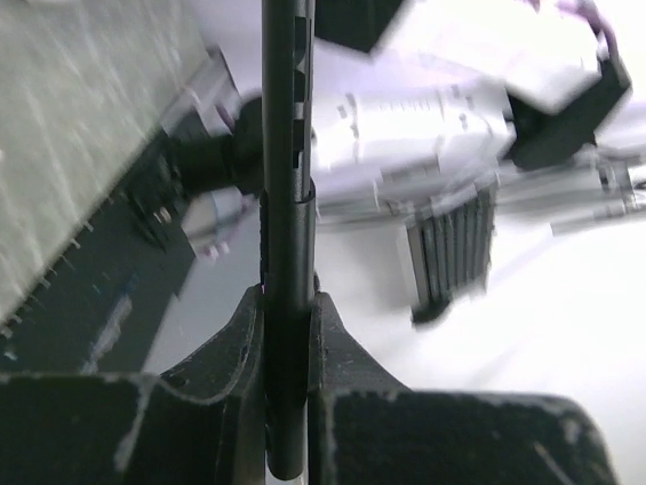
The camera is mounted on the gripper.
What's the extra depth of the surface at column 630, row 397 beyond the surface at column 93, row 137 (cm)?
92.2
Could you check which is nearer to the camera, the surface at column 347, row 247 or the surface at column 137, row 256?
surface at column 137, row 256
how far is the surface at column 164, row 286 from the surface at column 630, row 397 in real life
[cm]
140.1
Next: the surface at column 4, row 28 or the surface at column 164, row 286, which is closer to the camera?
surface at column 4, row 28
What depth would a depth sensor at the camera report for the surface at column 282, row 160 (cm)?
10.0
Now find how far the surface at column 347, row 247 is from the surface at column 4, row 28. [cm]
77.2
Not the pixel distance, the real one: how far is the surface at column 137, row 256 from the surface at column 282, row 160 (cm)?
32.0
